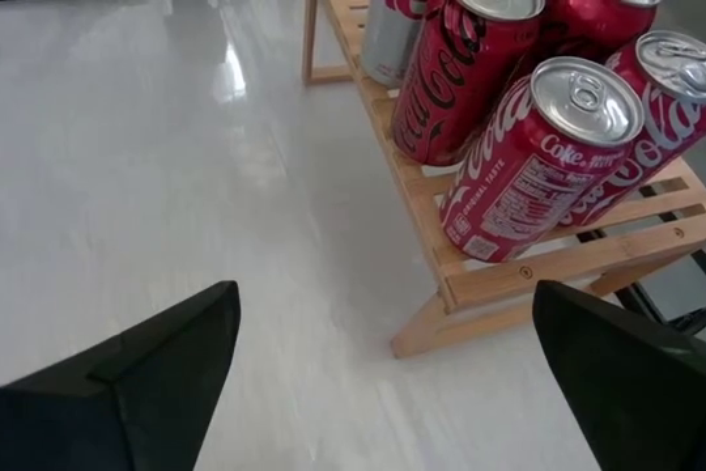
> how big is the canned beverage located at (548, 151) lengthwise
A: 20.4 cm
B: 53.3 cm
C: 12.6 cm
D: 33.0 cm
C
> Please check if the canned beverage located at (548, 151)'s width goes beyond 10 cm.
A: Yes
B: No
B
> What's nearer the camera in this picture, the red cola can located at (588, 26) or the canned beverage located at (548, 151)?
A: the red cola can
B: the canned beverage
B
